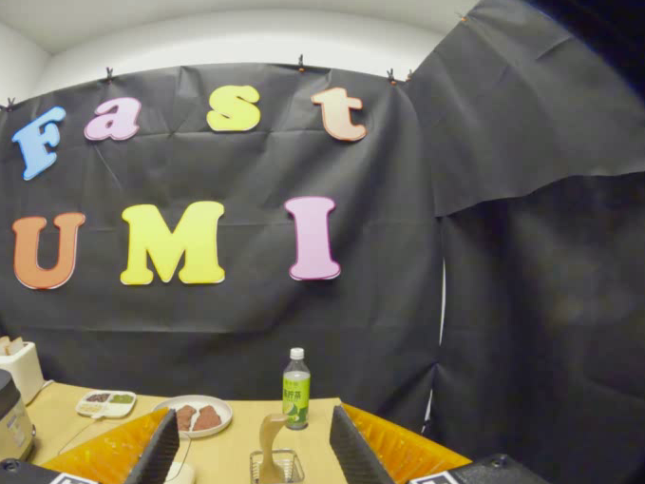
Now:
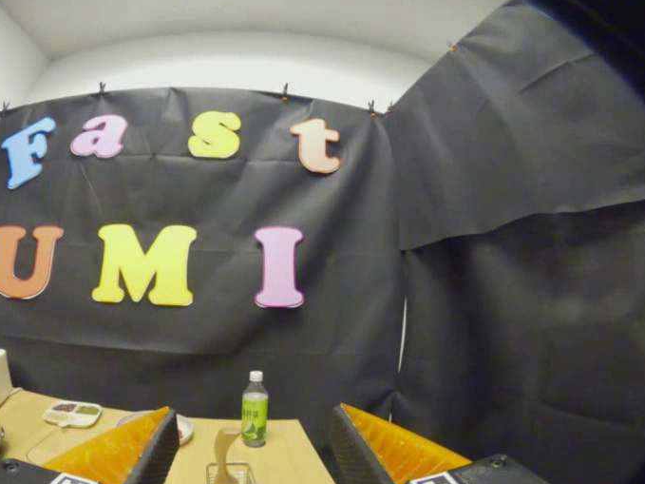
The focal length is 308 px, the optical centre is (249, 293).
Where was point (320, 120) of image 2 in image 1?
[340, 89]
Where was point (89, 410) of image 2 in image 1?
[123, 398]
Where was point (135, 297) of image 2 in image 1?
[164, 277]
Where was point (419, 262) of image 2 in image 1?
[456, 229]
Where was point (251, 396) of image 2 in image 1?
[292, 375]
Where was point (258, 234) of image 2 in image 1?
[288, 205]
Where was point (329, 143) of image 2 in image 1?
[352, 110]
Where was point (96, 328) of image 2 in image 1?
[126, 313]
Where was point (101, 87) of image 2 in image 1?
[108, 73]
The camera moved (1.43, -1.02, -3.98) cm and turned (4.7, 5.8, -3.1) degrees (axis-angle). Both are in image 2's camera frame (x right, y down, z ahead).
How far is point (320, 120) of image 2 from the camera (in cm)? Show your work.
Same point in image 1: (340, 89)
Lens distortion: too large to triangulate
Estimated depth ≈ 105.3 cm
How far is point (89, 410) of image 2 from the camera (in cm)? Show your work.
Same point in image 1: (123, 398)
Lens distortion: too large to triangulate
Estimated depth ≈ 75.1 cm
